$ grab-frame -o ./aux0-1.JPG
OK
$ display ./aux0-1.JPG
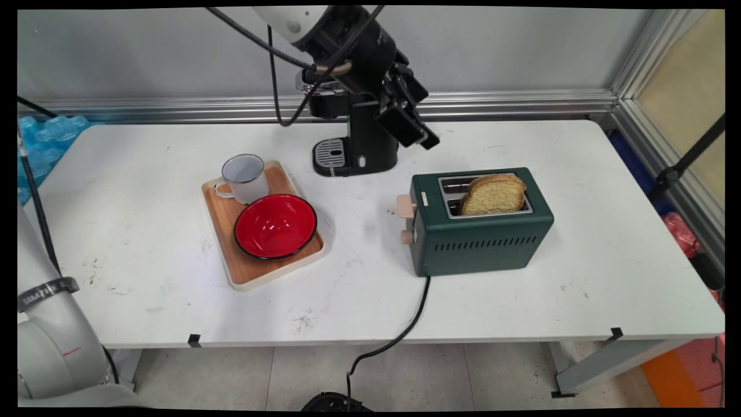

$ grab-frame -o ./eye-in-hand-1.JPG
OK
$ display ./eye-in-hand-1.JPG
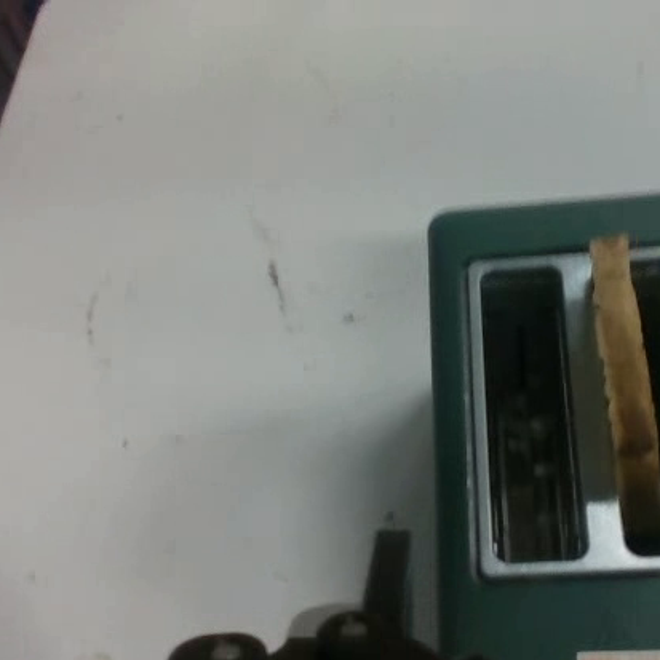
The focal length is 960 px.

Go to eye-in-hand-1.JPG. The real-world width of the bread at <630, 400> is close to 0.016 meters.
